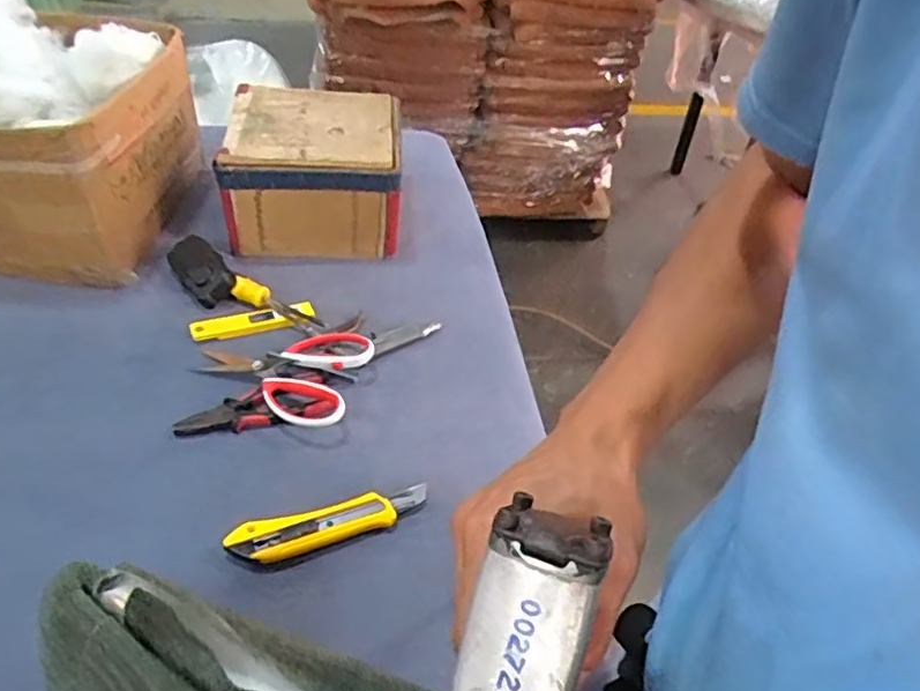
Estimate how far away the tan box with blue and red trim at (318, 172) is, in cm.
90.2
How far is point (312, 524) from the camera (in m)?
0.572
